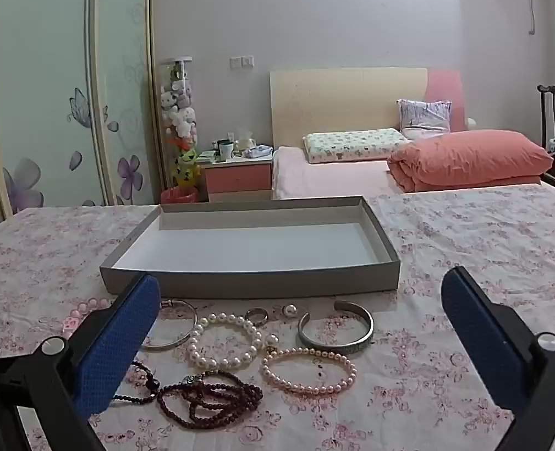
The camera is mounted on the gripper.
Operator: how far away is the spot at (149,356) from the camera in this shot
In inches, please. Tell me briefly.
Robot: Its depth is about 10.7 inches.
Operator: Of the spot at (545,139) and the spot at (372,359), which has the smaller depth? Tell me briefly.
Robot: Looks like the spot at (372,359).
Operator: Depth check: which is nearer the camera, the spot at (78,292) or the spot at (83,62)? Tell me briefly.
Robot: The spot at (78,292), it seems.
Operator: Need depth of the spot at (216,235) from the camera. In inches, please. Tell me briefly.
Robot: The depth is 19.5 inches.
